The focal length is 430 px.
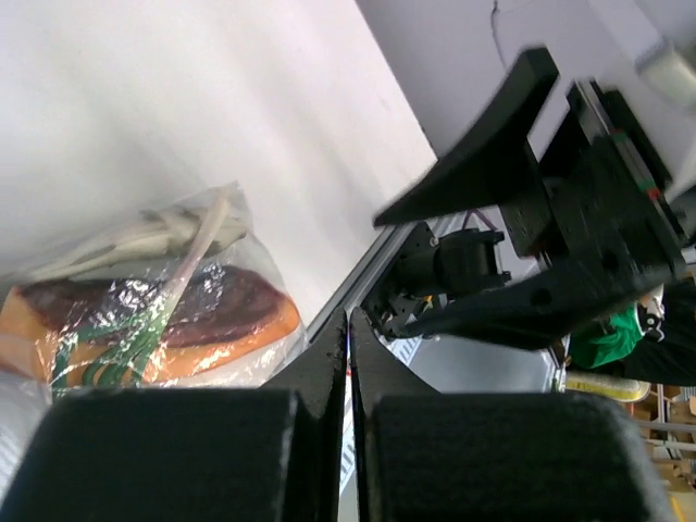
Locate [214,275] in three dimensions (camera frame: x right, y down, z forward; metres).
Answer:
(-0.111, 0.014, 0.352)

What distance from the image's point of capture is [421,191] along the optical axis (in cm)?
23.1

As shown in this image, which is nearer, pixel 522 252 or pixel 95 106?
pixel 522 252

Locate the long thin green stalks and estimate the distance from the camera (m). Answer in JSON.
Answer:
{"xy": [139, 344], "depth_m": 0.285}

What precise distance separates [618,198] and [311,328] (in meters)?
0.354

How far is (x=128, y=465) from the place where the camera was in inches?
1.21

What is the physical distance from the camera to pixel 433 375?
24.03 inches

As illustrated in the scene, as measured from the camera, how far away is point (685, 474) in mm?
3326

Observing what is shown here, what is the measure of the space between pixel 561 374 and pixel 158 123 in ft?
3.237

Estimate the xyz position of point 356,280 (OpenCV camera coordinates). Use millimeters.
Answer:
(9, 27, 529)

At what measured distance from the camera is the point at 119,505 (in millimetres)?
29

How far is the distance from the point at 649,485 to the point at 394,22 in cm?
77.4

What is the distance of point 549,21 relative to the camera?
595mm

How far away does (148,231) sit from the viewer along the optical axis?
291mm

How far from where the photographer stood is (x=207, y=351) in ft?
1.133

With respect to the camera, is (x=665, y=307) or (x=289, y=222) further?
(x=665, y=307)

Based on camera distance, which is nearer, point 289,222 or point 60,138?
point 60,138

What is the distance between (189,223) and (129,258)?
5.0 centimetres
